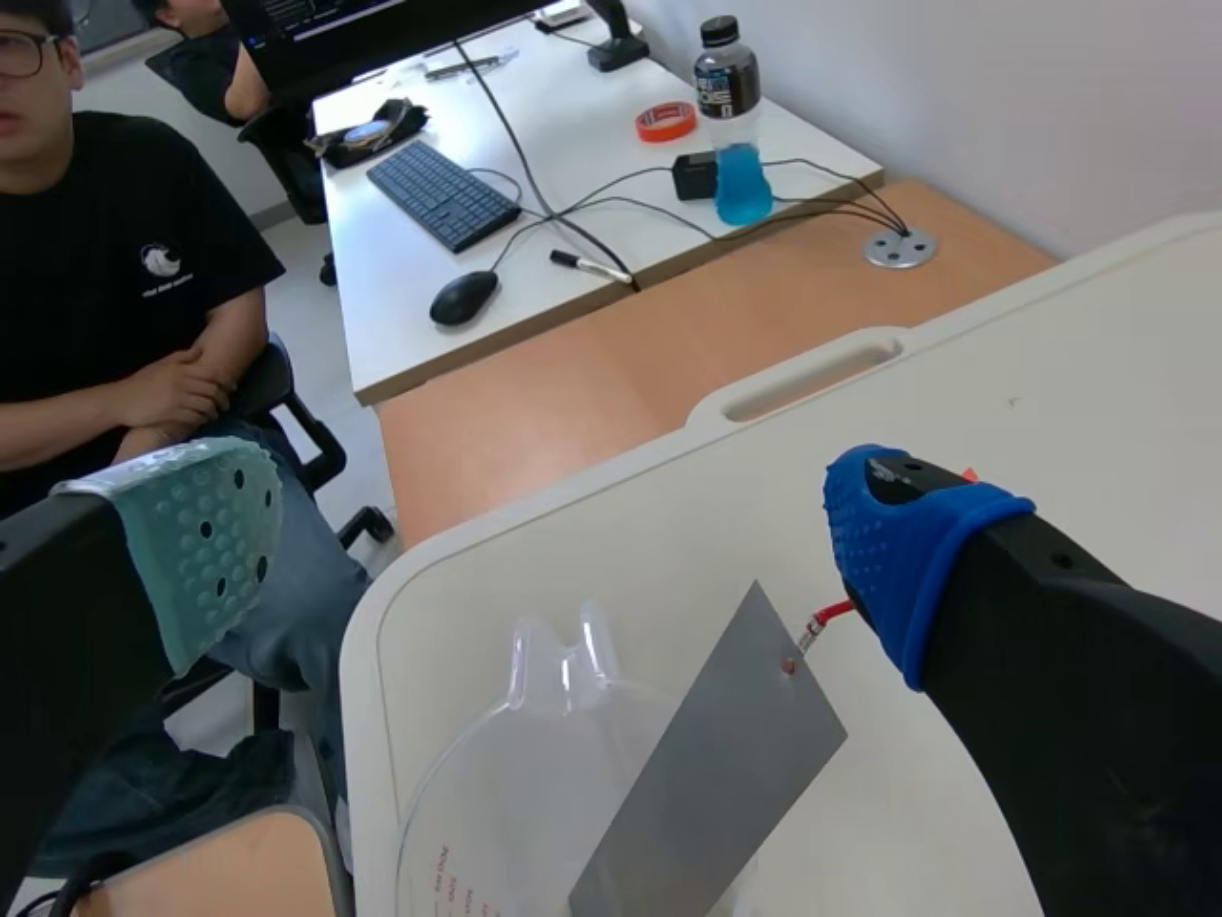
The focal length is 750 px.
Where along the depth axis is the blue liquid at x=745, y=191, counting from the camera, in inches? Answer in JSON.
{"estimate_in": 35.2}

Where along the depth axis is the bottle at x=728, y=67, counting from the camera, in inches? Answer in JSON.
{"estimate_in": 30.5}

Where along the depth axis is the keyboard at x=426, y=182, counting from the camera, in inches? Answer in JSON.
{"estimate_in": 46.7}

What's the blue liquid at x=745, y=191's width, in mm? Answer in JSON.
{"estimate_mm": 62}

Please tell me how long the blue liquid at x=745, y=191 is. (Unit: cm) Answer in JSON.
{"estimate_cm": 9.1}

